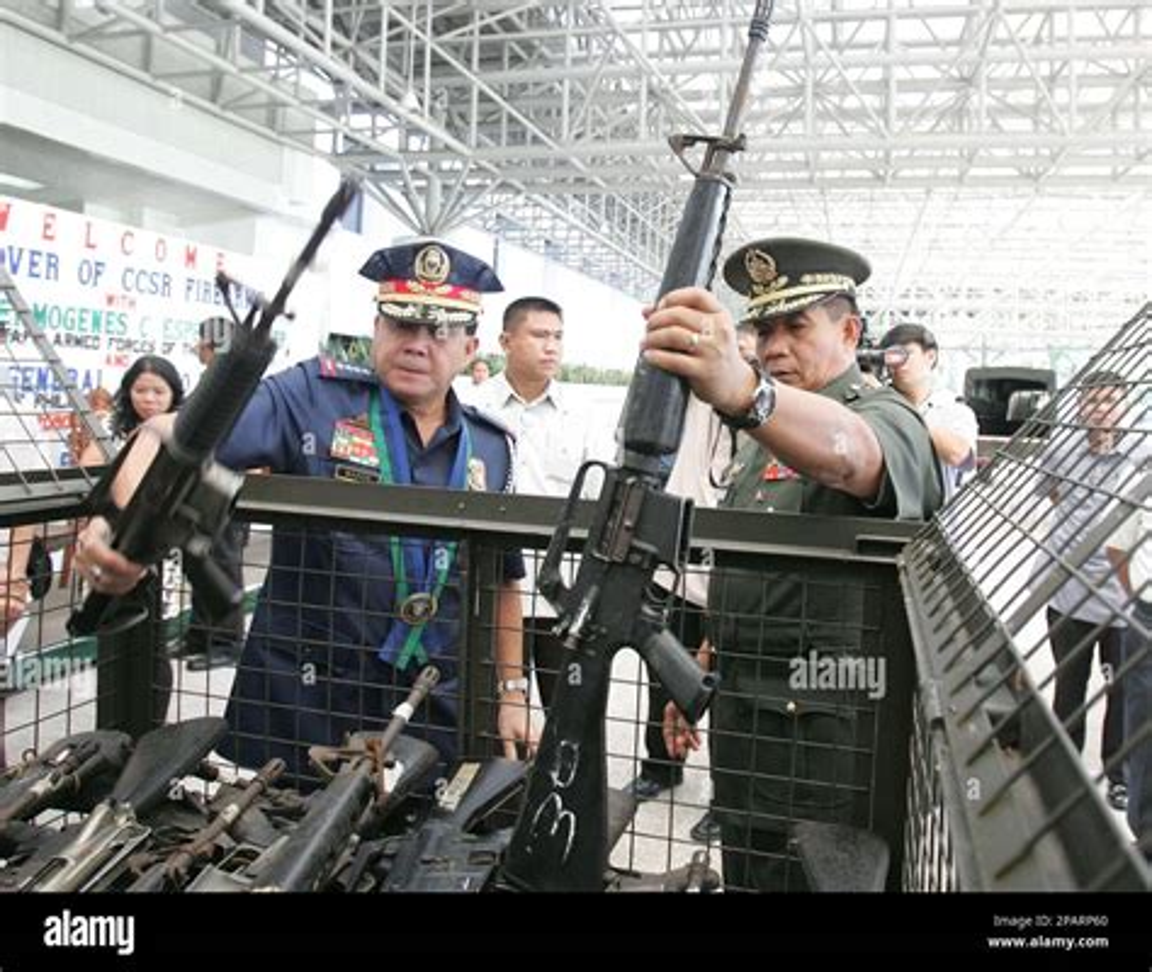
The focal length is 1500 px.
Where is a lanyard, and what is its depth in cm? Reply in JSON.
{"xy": [411, 550], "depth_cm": 264.5}
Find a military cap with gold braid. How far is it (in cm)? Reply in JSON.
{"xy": [791, 275], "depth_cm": 267.0}
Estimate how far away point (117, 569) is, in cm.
175.6
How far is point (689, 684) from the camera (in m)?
2.139
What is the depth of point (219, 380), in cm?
167.3
